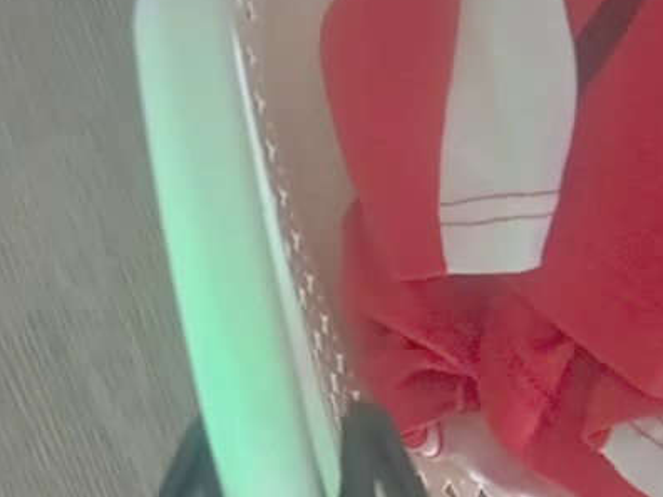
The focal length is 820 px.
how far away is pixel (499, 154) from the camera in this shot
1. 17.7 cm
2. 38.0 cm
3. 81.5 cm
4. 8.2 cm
1.
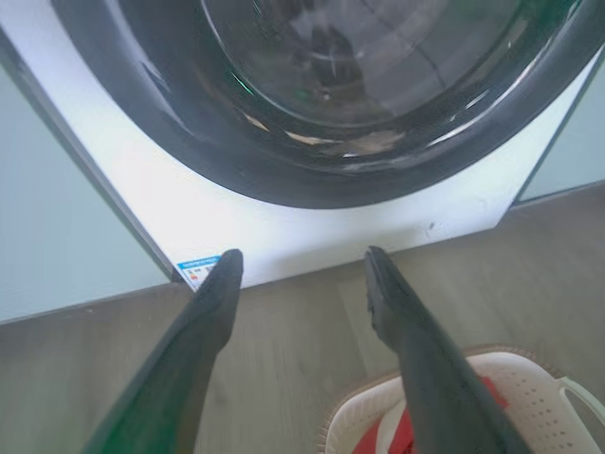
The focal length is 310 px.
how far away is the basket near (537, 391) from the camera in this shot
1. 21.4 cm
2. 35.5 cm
2.
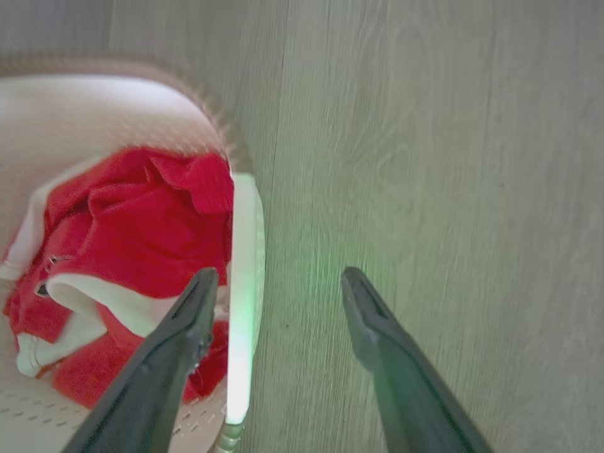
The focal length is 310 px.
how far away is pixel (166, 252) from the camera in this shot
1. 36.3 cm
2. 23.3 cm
2.
